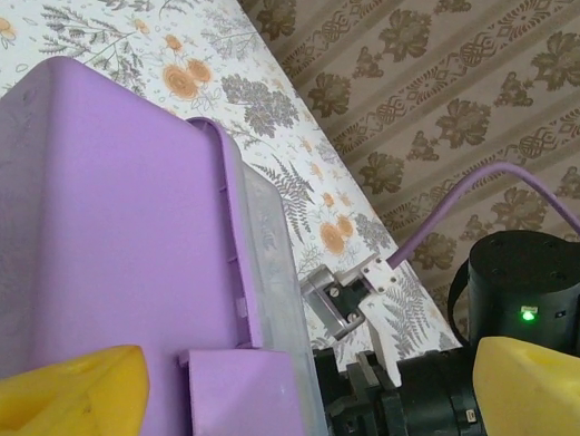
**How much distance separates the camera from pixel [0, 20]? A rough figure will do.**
323 millimeters

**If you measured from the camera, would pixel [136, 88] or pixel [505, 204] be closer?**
Pixel [136, 88]

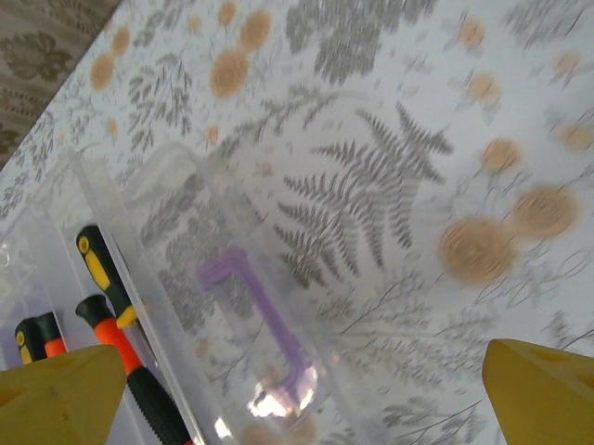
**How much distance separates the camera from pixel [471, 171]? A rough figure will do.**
216 millimeters

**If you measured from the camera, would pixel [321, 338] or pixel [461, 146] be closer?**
Pixel [461, 146]

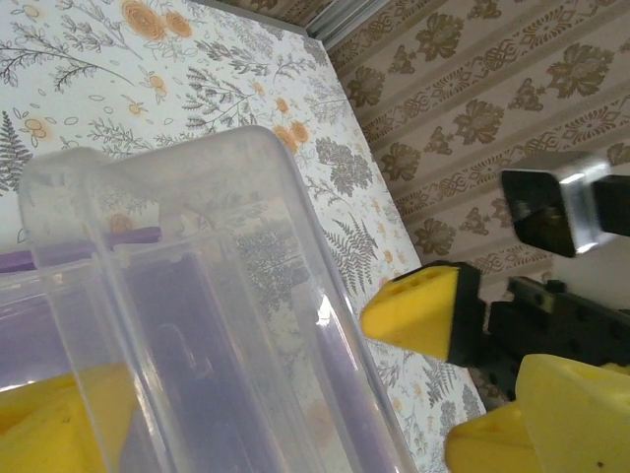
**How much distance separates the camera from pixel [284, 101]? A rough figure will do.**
485 millimeters

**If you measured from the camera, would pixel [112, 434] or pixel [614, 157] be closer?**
Pixel [112, 434]

